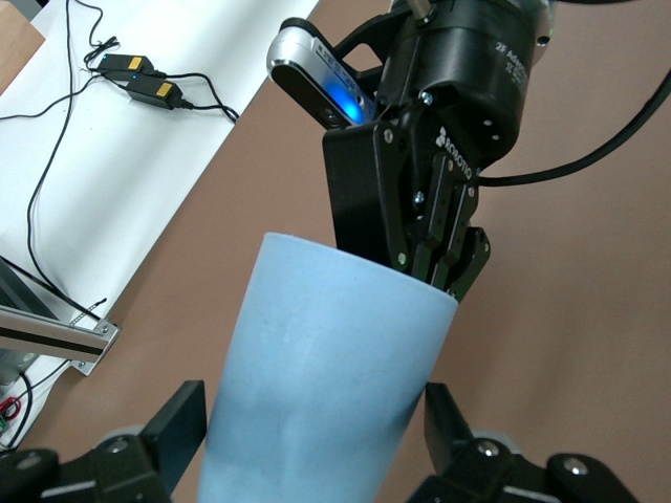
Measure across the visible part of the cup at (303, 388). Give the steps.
Physical size ≈ 6.8 cm
Endpoints: (225, 362), (408, 423)
Apparent size = sqrt((408 - 225)^2 + (423 - 362)^2) = 193 px
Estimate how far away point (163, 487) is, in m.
0.087
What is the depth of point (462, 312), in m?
0.550
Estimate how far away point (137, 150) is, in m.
0.755
